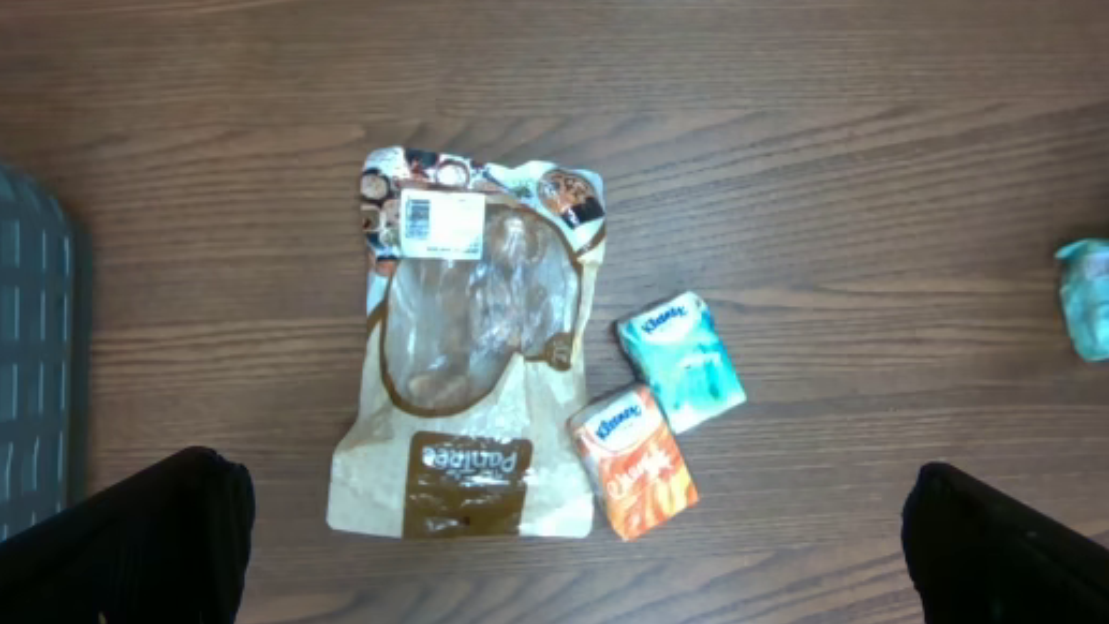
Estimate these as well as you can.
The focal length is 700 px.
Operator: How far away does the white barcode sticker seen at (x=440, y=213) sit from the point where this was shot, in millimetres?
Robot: The depth is 410 millimetres.
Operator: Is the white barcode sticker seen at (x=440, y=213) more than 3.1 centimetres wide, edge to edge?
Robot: yes
